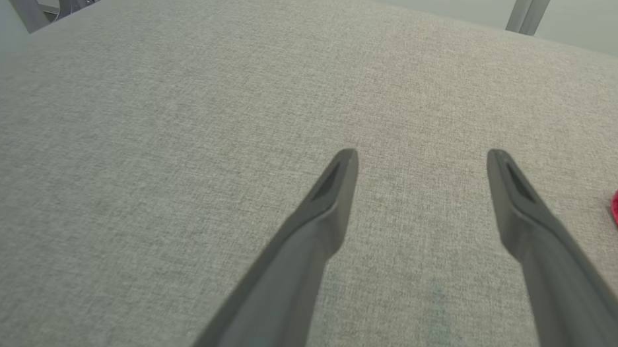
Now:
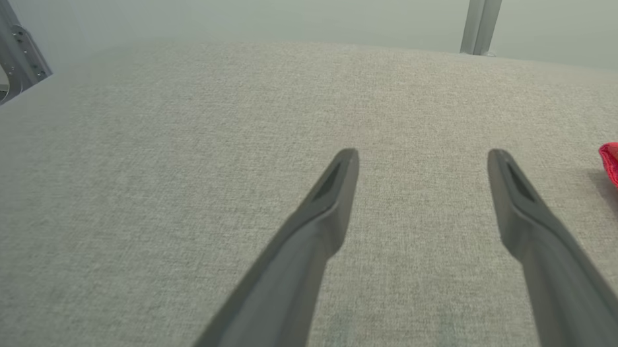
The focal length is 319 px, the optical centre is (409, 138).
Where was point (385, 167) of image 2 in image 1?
[431, 133]
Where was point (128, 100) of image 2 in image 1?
[180, 31]
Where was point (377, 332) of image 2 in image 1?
[413, 291]
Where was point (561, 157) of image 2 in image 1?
[611, 150]
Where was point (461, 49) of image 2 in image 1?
[508, 25]
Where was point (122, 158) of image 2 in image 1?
[173, 87]
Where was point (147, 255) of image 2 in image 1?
[195, 183]
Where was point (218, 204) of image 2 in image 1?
[264, 144]
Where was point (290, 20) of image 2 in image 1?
out of view
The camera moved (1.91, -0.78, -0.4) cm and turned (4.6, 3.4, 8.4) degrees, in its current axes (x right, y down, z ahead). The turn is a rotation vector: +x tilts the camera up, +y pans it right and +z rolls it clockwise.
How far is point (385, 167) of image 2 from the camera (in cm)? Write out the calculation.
Same point in image 1: (431, 133)
Lens distortion: small
Without the rotation = (431, 133) rotated by (-4.6, -3.4, -8.4) degrees = (413, 157)
Shift in x = 413 - 385 = 28 px
Pixels from centre = 413 - 409 = 4 px
Depth = (focal length * move right - pixels from centre * move ahead) / shift = (319 * 1.91 - 4 * (-0.4)) / 28 = (609.29 - (-1.6)) / 28 = 610.89 / 28 = 21.8 cm
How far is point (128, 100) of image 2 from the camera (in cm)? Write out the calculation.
Same point in image 1: (180, 31)
Lens distortion: too large to triangulate
Estimated depth: about 26.6 cm
